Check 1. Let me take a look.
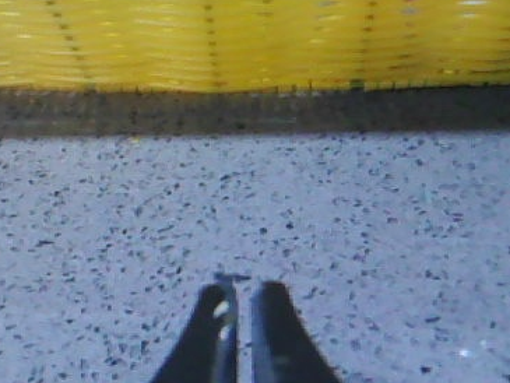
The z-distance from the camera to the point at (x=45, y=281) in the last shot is 7 inches.
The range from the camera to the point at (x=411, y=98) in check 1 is 9 inches.
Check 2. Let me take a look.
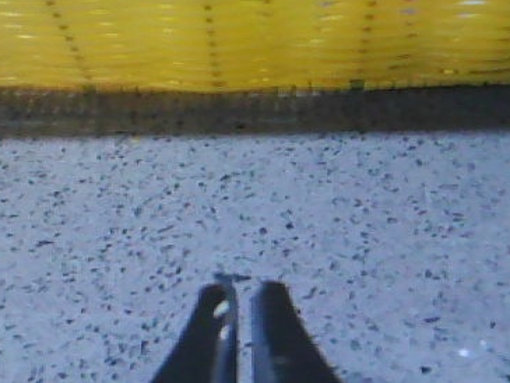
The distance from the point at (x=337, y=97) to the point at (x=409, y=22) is 2 inches.
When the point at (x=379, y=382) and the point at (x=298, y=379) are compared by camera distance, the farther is the point at (x=379, y=382).
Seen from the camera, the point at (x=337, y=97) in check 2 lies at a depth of 9 inches.
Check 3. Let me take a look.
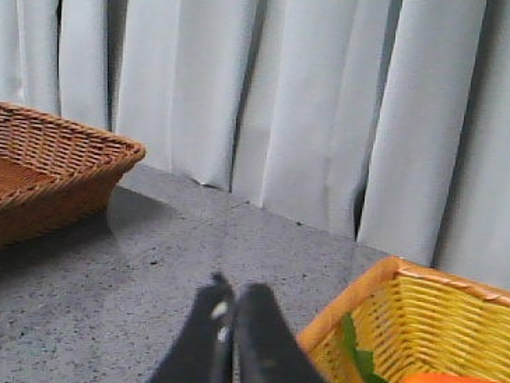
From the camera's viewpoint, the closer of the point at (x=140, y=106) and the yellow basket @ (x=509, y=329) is the yellow basket @ (x=509, y=329).
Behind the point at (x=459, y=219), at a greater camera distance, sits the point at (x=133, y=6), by 4 inches.
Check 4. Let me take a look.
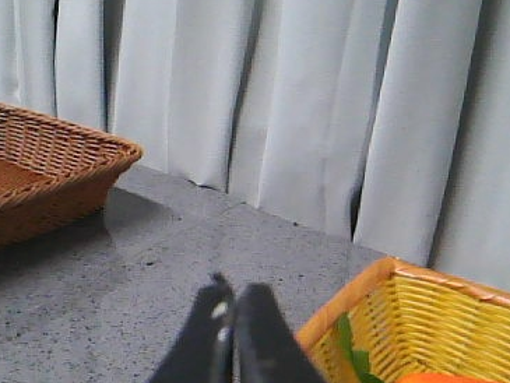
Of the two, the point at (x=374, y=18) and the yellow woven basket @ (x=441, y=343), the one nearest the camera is the yellow woven basket @ (x=441, y=343).
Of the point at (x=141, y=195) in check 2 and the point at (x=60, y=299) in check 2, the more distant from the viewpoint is the point at (x=141, y=195) in check 2.
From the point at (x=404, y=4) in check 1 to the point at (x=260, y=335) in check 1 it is 5 inches.
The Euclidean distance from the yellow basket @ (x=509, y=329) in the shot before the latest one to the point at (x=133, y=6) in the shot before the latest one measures 21 inches.
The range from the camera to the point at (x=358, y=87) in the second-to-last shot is 26 inches.
